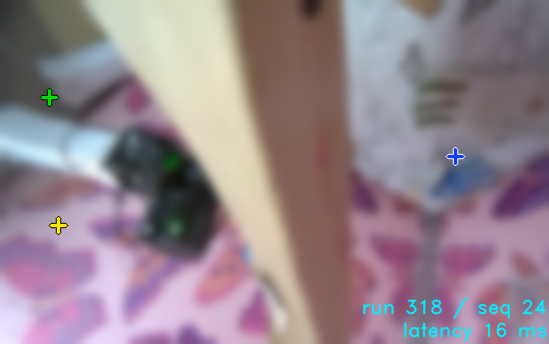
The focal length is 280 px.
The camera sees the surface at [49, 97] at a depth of 0.455 metres.
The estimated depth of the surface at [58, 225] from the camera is 0.669 metres.
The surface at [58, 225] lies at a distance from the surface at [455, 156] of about 0.907 metres.
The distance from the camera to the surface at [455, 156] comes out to 0.604 metres.
